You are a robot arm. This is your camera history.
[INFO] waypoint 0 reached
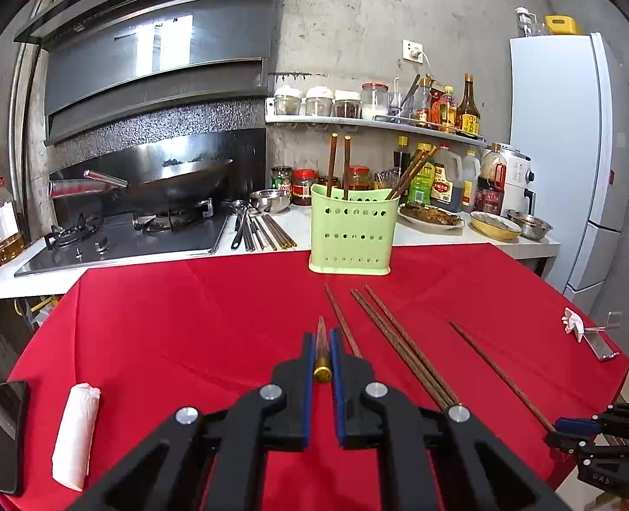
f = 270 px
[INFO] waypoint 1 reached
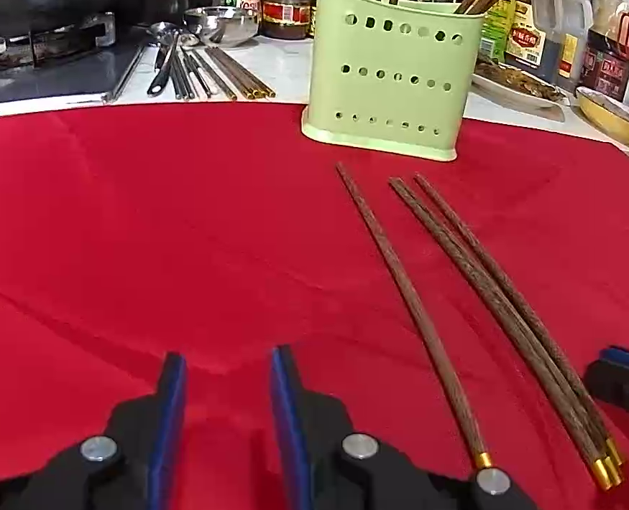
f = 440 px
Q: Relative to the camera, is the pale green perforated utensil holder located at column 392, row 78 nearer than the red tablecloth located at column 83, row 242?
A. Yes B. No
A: B
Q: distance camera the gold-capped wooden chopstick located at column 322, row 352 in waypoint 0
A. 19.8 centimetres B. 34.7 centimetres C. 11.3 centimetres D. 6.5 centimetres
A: C
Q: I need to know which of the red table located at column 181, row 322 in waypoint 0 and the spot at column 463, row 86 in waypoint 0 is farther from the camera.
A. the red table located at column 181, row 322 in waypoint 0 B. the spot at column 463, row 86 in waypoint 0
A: B
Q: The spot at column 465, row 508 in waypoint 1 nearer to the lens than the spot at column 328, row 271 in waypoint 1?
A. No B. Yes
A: B
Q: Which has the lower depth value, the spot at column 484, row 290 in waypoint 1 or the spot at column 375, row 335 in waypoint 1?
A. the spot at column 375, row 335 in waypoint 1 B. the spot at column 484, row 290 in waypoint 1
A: A
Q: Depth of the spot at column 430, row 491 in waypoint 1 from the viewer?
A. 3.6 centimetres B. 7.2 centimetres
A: B
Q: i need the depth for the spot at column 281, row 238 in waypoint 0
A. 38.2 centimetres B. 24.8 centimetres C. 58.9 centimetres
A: C
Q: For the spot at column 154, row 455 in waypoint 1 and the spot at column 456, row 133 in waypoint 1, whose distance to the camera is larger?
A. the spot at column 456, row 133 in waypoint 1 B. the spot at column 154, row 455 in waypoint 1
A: A
